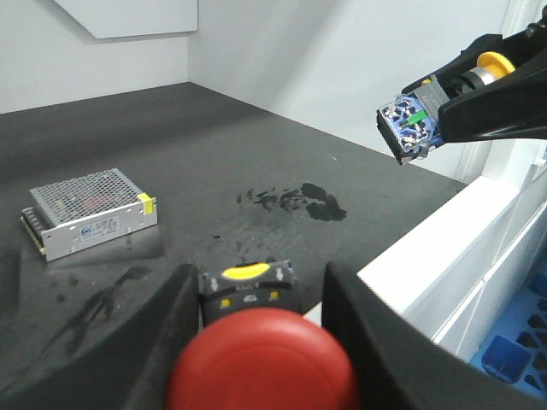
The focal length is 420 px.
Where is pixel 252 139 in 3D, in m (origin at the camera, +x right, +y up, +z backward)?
(-0.016, 0.089, -0.797)

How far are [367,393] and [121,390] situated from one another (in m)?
0.047

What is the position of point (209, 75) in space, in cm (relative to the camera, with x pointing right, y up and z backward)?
(-12.7, 27.6, -105.3)

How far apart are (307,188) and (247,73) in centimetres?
42.3

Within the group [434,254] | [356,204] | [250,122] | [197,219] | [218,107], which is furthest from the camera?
[218,107]

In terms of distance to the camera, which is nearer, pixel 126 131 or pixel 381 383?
pixel 381 383

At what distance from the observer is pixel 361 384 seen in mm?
88

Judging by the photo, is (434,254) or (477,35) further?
(477,35)

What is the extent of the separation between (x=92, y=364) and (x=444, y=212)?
56.8 centimetres

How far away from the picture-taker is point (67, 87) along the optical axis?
90.3cm

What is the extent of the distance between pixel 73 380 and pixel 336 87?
79.6 cm

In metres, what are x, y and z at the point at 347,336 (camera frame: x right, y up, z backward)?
(0.020, -0.036, -0.101)

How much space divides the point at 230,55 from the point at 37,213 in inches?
24.37

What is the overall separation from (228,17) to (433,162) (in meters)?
0.548

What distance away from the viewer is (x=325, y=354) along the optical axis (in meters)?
0.089

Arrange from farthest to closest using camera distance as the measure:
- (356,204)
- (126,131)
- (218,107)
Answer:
(218,107), (126,131), (356,204)

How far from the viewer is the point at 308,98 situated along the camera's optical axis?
866 millimetres

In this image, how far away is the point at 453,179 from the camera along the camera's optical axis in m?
0.707

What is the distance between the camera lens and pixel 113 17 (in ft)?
2.918

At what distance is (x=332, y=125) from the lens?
2.765 ft

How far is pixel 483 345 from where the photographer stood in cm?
136.6

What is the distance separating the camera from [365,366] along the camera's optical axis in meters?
0.086

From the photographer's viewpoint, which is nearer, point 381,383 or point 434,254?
point 381,383
